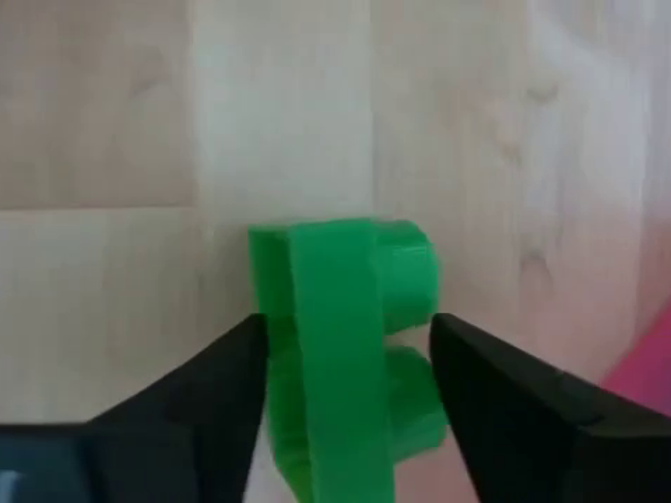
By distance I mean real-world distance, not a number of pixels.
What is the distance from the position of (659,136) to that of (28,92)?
0.588 feet

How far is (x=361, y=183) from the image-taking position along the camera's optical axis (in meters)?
0.120

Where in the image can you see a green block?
[344, 348]

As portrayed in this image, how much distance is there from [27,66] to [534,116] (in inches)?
5.20

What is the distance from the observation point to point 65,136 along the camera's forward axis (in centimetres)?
9.7

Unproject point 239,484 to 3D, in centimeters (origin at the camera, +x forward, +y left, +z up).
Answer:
(7.9, 1.7, -4.2)

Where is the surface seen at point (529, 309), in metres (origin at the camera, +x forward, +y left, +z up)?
(0.139, -0.058, -0.017)

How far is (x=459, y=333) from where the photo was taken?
0.092 m

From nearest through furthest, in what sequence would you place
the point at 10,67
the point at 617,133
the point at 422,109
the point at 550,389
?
the point at 550,389, the point at 10,67, the point at 422,109, the point at 617,133

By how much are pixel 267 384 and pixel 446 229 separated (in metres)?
0.066

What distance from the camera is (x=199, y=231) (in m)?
0.108

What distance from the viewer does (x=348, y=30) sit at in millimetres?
116

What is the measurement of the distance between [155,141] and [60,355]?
0.055 m

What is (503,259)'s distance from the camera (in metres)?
0.135

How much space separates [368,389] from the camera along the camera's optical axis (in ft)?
0.289

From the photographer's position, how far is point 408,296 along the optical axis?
0.096 m

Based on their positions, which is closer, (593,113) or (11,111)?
(11,111)

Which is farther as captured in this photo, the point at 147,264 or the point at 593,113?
the point at 593,113
